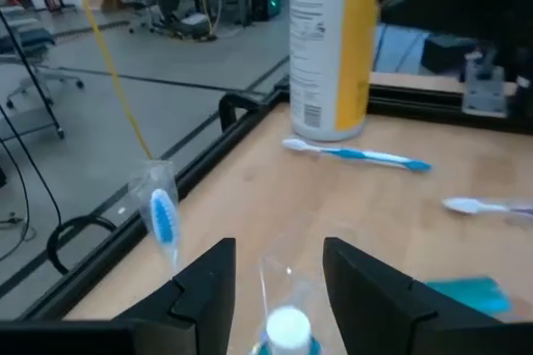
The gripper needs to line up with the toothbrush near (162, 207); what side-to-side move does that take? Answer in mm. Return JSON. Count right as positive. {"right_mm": -53}
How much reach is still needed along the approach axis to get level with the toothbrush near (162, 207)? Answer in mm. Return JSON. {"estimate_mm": 62}
